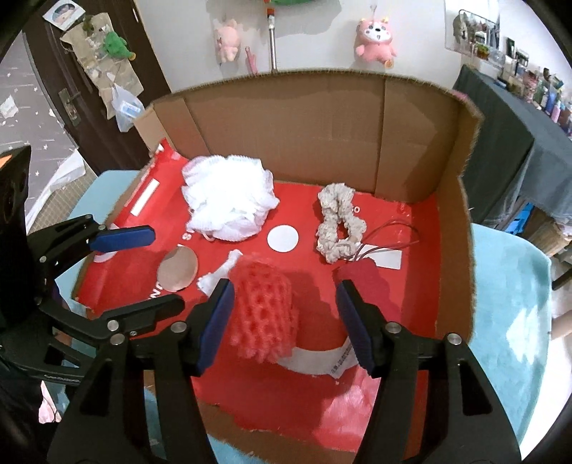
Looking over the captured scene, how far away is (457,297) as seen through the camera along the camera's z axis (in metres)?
0.11

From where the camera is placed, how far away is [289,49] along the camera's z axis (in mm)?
846

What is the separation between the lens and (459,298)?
103 millimetres

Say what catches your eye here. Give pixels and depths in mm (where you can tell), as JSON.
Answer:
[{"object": "small white foam net", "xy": [218, 275]}, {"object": "red foam net", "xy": [265, 311]}, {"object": "open cardboard box", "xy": [304, 125], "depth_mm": 194}, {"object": "beige scrunchie", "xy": [336, 221], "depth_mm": 205}, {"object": "white mesh pouf", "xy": [229, 203]}, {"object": "red cloth", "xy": [361, 275], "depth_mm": 162}]

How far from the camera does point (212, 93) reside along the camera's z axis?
0.19 metres

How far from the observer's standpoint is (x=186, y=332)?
0.07 metres

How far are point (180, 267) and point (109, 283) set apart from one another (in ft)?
0.37

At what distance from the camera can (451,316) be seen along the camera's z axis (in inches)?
4.17

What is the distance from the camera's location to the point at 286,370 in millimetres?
153

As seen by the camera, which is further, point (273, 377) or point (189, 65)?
point (189, 65)

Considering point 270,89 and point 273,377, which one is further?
point 270,89

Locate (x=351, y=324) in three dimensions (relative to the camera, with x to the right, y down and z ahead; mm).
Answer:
(30, 43, 89)

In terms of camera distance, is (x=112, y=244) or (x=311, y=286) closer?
(x=112, y=244)

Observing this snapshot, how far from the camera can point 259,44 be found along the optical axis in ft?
2.79

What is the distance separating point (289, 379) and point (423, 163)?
0.738ft

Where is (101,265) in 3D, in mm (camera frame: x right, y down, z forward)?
(-232, 48, 206)

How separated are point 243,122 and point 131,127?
4.426ft

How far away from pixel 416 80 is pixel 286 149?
0.491ft
